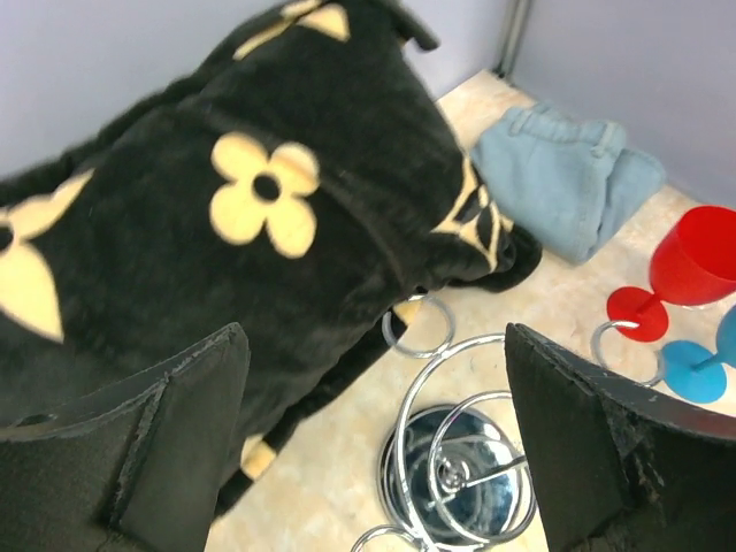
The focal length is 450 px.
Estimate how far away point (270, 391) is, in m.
0.387
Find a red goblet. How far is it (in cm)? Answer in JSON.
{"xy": [706, 255], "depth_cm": 43.4}
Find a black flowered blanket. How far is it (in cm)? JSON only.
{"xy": [282, 194], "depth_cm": 36.6}
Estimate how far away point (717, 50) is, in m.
0.570
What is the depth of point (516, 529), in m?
0.421
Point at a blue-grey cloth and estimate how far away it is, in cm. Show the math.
Position in the image: (566, 177)
Edge pixels: (504, 115), (621, 225)
Apparent size = √((621 - 504)² + (225 - 115)²) = 161 px
Real size ≈ 23.4 cm
Distance from the camera = focal length · real size / apparent size = 450 · 23.4 / 161 = 65.4 cm
